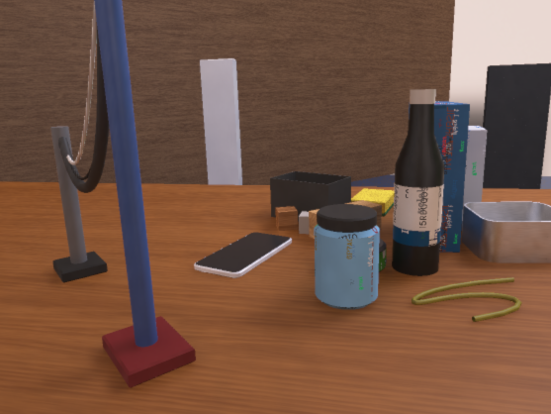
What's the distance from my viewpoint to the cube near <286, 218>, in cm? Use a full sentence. The cube near <286, 218> sits 75.2 cm from the camera.
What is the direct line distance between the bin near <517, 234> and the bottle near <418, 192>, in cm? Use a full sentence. The bin near <517, 234> and the bottle near <418, 192> sit about 16.3 cm from each other.
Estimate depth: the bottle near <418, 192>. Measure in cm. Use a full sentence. The image puts the bottle near <418, 192> at a depth of 52.8 cm.
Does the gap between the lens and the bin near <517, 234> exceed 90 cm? No
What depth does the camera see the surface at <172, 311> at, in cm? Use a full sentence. In this image, the depth of the surface at <172, 311> is roughly 48.6 cm.
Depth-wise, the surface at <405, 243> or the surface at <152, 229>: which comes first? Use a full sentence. Of the surface at <405, 243> and the surface at <152, 229>, the camera is closer to the surface at <405, 243>.
